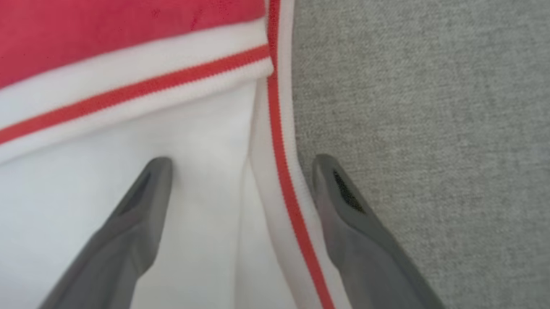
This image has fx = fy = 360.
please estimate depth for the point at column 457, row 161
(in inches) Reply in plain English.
The point at column 457, row 161 sits 4.2 inches from the camera.
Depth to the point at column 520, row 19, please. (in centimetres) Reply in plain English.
Looking through the camera, the point at column 520, row 19 is about 11.1 centimetres away.
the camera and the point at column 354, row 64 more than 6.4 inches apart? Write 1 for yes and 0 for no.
0
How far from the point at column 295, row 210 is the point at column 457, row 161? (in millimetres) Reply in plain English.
From the point at column 457, row 161 to the point at column 295, row 210 it is 50 millimetres.
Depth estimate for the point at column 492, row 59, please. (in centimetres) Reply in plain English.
The z-distance from the camera to the point at column 492, row 59 is 11.0 centimetres.
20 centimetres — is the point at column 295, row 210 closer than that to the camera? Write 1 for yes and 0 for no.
1
